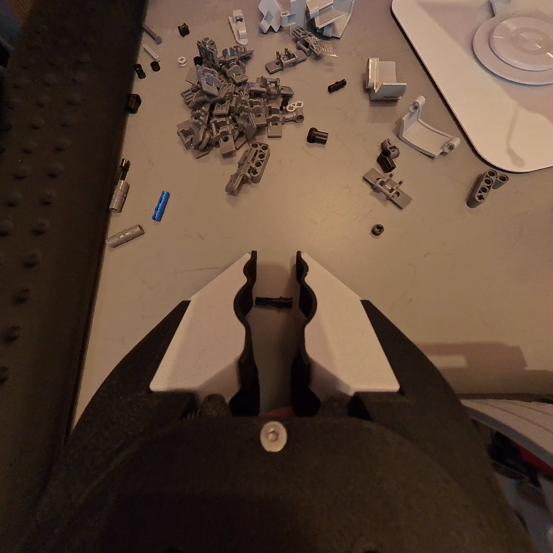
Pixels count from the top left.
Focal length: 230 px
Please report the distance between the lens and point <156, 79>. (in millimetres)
212 millimetres
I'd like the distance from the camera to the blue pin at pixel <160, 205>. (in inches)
6.7 inches
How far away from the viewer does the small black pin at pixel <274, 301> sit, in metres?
0.149 metres
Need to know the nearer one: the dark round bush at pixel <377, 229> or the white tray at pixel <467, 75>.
The dark round bush
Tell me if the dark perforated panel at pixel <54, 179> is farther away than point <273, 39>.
No
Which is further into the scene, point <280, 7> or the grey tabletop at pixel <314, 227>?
Point <280, 7>
